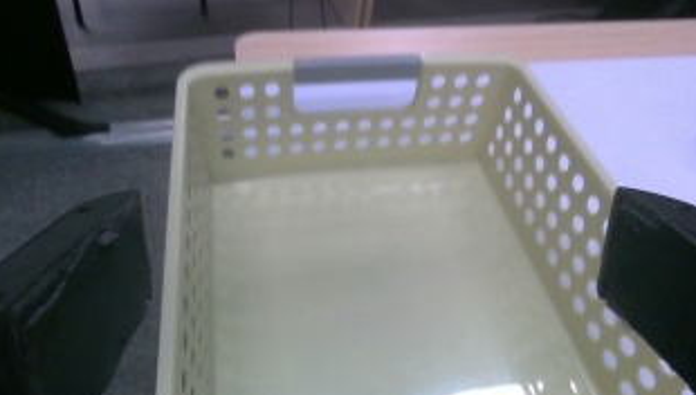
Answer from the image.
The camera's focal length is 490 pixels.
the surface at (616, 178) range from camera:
366 mm.
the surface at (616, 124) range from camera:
409 mm.
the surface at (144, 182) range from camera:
1161 mm.
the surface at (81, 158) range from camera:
1187 mm.
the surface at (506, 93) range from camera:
314 mm.
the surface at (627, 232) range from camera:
81 mm.
